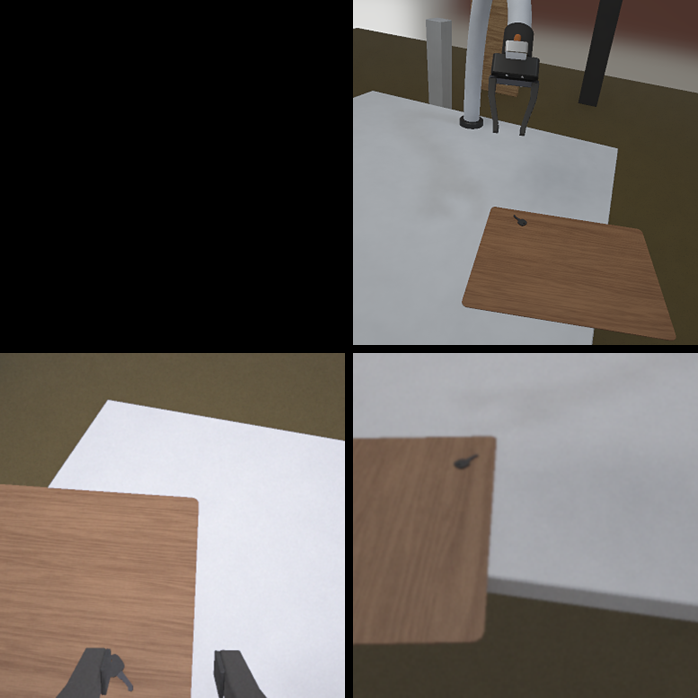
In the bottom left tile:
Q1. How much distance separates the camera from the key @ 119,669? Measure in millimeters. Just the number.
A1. 328

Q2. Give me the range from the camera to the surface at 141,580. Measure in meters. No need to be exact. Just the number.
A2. 0.39

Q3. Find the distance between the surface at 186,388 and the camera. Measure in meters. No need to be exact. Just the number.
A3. 1.70

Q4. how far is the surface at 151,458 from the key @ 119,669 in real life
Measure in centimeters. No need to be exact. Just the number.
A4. 32

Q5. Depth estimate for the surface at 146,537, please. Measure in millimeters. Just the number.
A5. 427

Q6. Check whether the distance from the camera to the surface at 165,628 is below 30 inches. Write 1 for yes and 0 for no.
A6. 1

